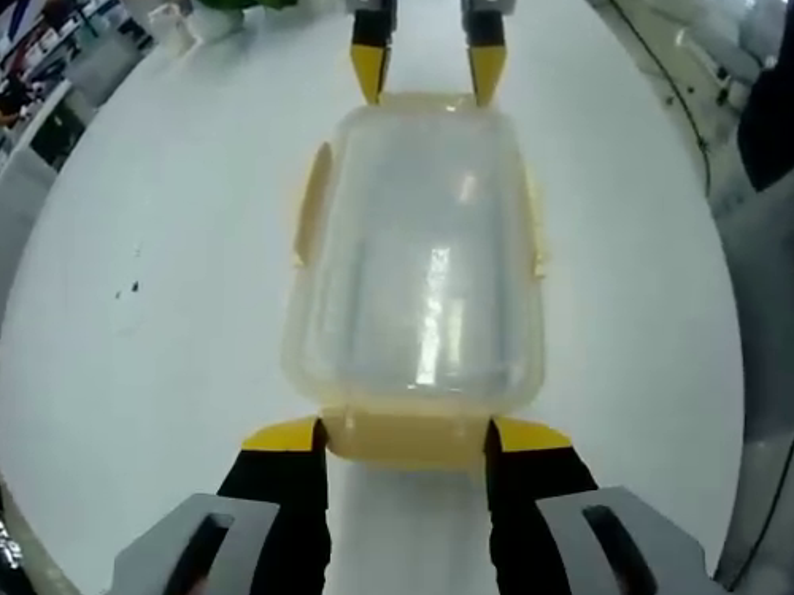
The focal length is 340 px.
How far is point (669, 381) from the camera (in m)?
0.179
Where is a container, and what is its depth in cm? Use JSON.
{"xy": [413, 332], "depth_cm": 19.5}
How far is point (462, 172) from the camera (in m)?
0.230
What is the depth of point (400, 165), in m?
0.235
